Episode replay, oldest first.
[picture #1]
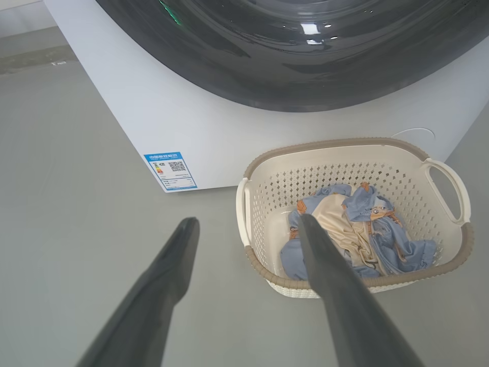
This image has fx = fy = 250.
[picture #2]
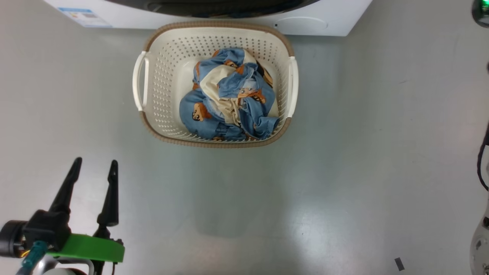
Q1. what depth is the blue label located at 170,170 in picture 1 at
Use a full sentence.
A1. From the lens, the blue label located at 170,170 in picture 1 is about 46.9 cm away.

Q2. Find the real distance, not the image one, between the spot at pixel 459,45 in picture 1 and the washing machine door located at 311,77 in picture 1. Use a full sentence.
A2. A straight line from the spot at pixel 459,45 in picture 1 to the washing machine door located at 311,77 in picture 1 would be 15.8 cm long.

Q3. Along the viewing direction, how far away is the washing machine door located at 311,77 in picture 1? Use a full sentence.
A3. The washing machine door located at 311,77 in picture 1 sits 28.7 cm from the camera.

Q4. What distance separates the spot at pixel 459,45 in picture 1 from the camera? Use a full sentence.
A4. The estimated depth of the spot at pixel 459,45 in picture 1 from the camera is 24.6 cm.

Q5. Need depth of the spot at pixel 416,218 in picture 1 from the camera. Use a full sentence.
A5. The camera sees the spot at pixel 416,218 in picture 1 at a depth of 36.8 cm.

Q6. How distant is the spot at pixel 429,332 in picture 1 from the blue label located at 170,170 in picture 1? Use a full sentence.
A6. The blue label located at 170,170 in picture 1 and the spot at pixel 429,332 in picture 1 are 47.8 cm apart.

